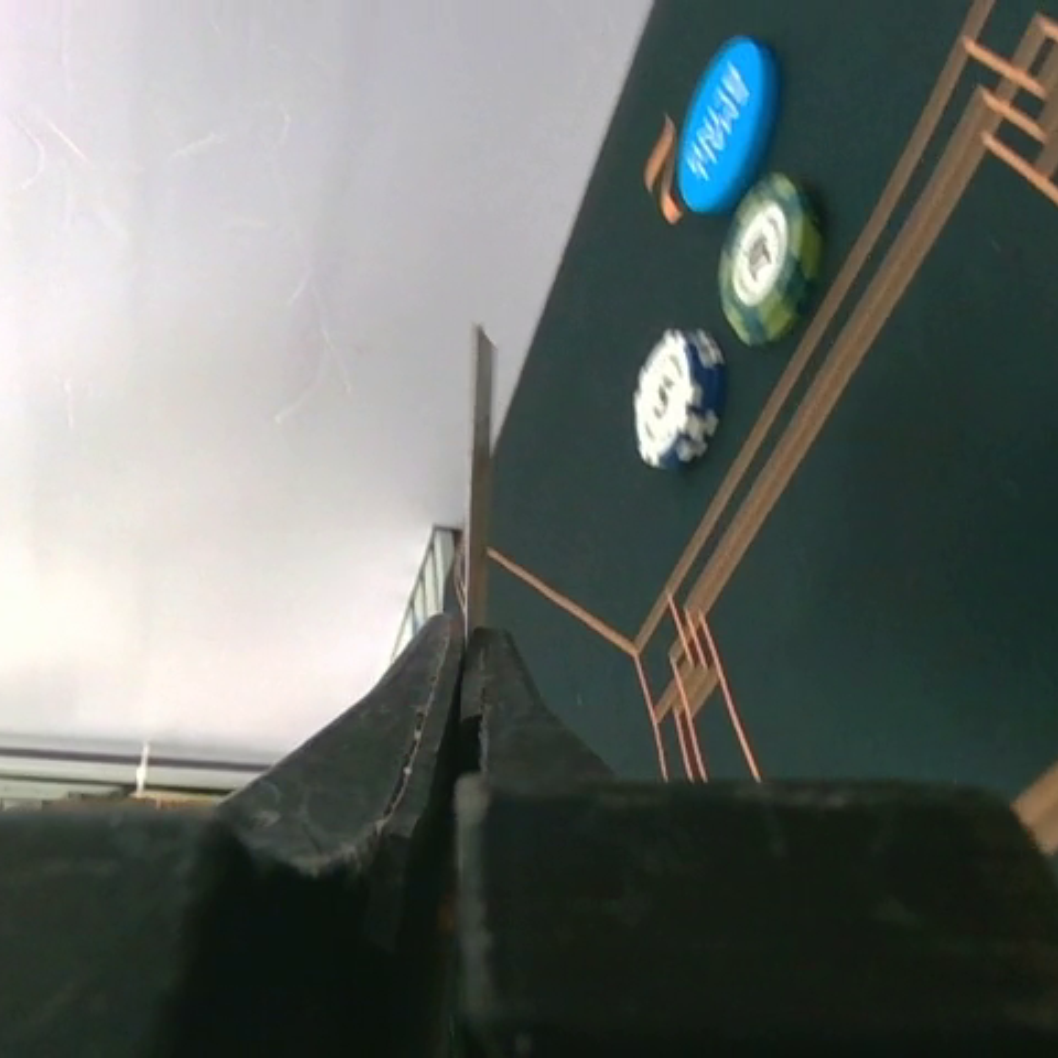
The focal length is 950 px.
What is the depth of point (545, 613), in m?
0.40
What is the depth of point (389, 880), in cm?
6.3
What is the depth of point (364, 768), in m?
0.09
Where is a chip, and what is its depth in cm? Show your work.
Pixel: (772, 247)
Opposite edges: (742, 340), (797, 189)
Size in pixels = sqrt((797 - 742)**2 + (340 - 189)**2) = 161 px
Real size ~ 4.1 cm
Depth = focal length * real size / size in pixels = 950 * 4.1 / 161 = 24.2 cm
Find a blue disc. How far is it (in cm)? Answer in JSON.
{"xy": [732, 104], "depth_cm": 28.0}
